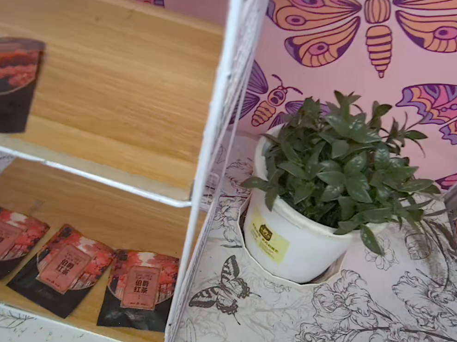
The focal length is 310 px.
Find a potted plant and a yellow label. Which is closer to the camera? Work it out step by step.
Potted plant: at (333, 184), depth ~ 27.2 cm
Yellow label: at (271, 242), depth ~ 37.4 cm
Comparison: 27.2 < 37.4
Closer: potted plant
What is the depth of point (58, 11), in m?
0.24
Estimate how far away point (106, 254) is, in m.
0.39
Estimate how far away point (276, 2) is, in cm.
46.6
